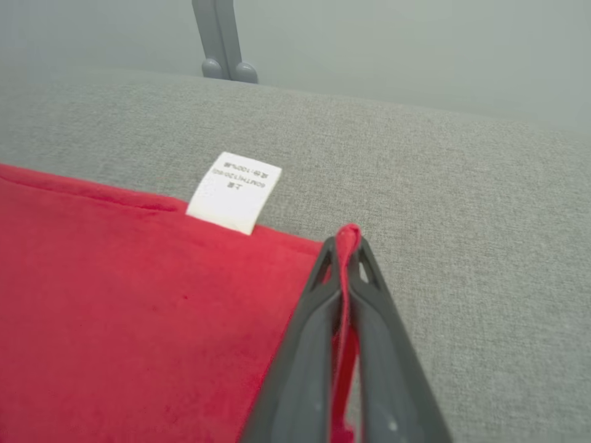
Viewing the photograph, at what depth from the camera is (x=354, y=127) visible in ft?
0.798

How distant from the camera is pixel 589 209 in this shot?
187mm

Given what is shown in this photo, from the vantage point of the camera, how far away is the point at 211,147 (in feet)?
0.726

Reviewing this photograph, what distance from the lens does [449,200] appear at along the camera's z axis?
0.190 metres

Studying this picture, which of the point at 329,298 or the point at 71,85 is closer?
the point at 329,298

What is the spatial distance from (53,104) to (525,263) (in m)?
0.361

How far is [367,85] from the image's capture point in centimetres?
54.7

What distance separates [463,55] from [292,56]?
0.963ft

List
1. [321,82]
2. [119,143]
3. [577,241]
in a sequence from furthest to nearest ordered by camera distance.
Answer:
1. [321,82]
2. [119,143]
3. [577,241]

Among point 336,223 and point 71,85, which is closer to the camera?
point 336,223

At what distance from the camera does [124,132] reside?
233 mm

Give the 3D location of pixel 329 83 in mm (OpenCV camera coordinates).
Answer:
(64, -258, 565)

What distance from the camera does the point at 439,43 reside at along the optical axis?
461 mm

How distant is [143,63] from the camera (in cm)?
63.2

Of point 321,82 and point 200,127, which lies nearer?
point 200,127

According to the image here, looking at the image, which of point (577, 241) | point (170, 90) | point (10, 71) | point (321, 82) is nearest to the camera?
point (577, 241)

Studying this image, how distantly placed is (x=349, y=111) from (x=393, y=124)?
4.1 cm

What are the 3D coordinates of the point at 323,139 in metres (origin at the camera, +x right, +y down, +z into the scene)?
(0.022, -0.063, 0.231)

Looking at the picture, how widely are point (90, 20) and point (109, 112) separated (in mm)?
505

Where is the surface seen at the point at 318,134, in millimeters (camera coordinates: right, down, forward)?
(18, -68, 236)

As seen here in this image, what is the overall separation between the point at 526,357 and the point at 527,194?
119 millimetres

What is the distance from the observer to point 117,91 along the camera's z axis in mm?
273
